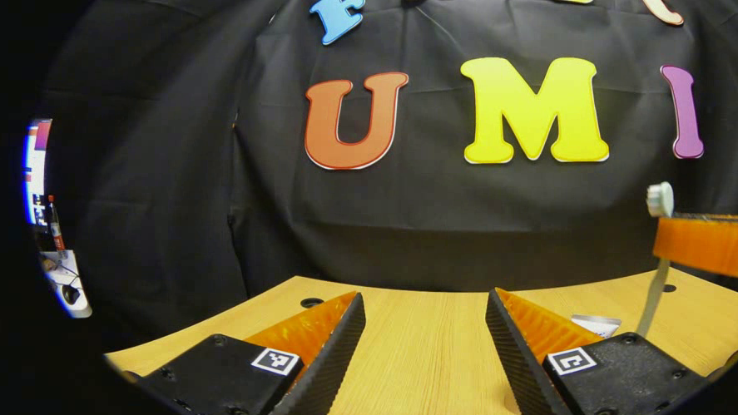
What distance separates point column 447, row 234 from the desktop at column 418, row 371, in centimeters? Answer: 33.2 cm.
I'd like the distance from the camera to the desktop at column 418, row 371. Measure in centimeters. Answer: 30.1 cm.
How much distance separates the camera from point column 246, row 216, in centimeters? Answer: 70.1 cm.
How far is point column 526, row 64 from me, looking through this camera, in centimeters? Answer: 45.9 cm.
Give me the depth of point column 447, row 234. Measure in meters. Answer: 0.546 m.
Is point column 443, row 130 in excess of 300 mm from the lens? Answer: Yes.
